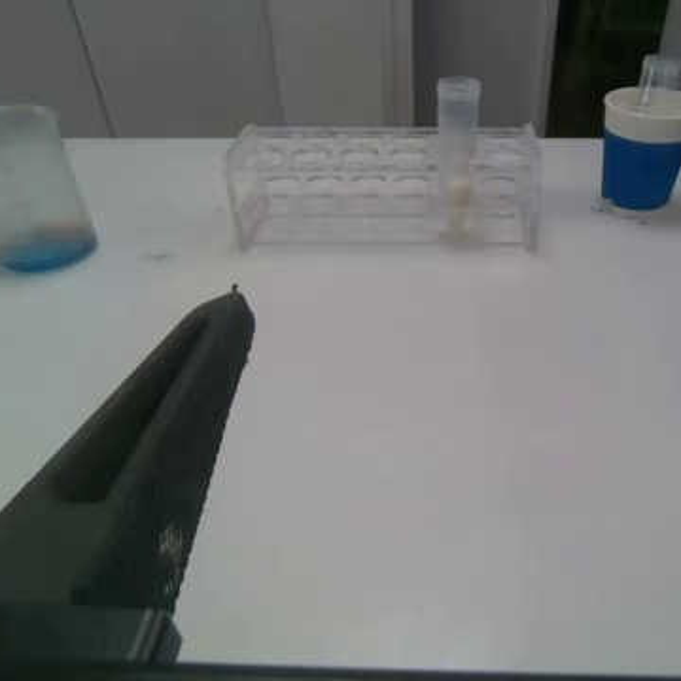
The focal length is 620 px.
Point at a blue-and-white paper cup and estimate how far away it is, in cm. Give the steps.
Position in the image: (647, 139)
Edges: (649, 208), (654, 96)
Span in pixels = sqrt((654 - 649)^2 + (208 - 96)^2) = 112 px
True span: about 9.0 cm
Depth = focal length * true span / span in pixels = 620 * 9.0 / 112 = 49.8 cm
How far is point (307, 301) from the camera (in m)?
0.43
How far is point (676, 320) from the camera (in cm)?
41.0
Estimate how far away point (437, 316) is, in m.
0.41
